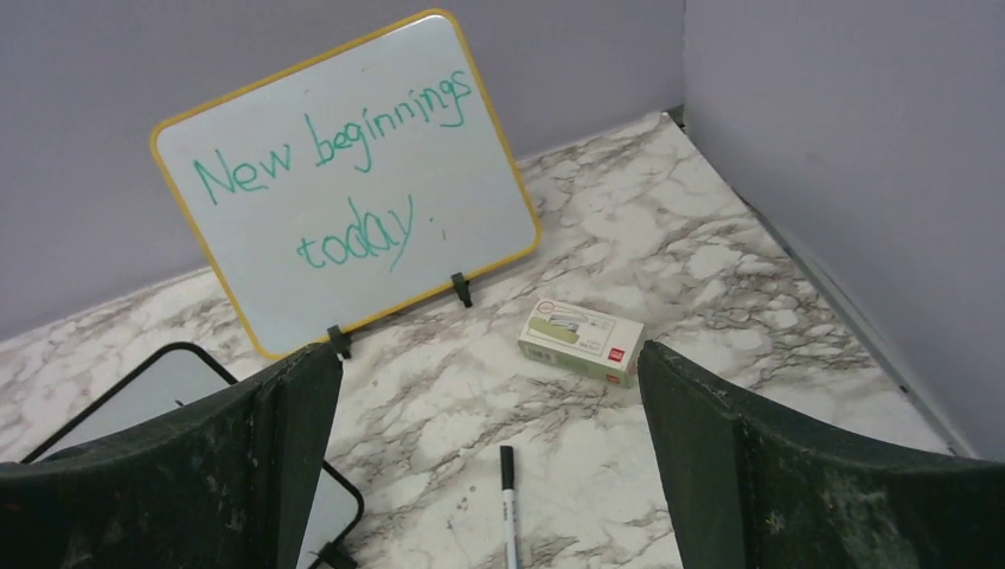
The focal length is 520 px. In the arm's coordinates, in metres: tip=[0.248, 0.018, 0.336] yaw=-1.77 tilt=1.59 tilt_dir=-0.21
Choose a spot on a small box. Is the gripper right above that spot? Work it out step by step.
Small box: pixel (582, 341)
Going straight down, the gripper lands: below the picture
Offset right in the picture ≈ 0.010 m
Offset up in the picture ≈ 0.198 m
Picture right, in the arm's axes = (cos(yaw), sin(yaw)) = (cos(-1.77), sin(-1.77)) = (-0.198, -0.980)
Picture up, in the arm's axes = (-sin(yaw), cos(yaw)) = (0.980, -0.198)
Move = offset right × picture right + offset up × picture up = 0.010 × (-0.198, -0.980) + 0.198 × (0.980, -0.198) = (0.192, -0.049) m
Goal = tip + move = (0.248, 0.018) + (0.192, -0.049) = (0.440, -0.031) m
Length of the move = √(0.192² + (-0.049)²) = 0.198 m
Lined up (within 0.02 m)? 0.198 ≥ 0.02, so no
